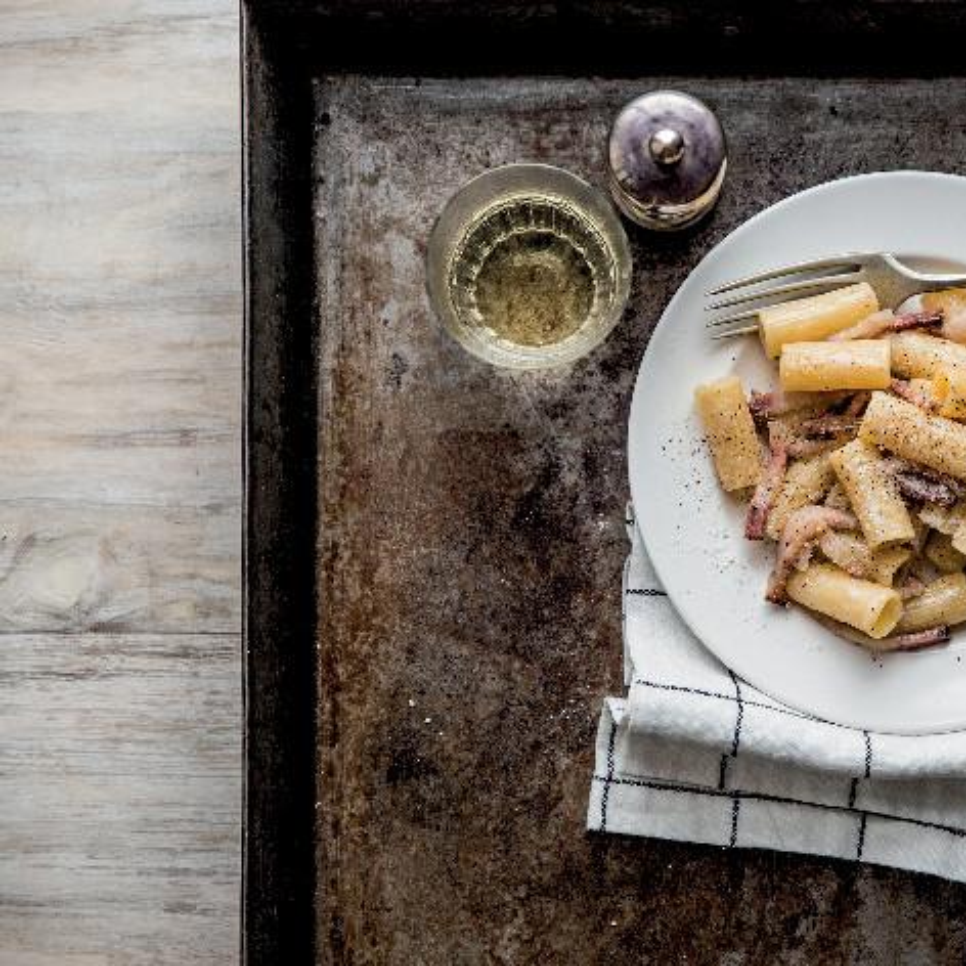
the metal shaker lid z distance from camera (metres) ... 0.704
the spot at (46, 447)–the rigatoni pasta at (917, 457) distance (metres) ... 0.352
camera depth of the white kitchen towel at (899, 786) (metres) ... 0.745
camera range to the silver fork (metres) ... 0.727
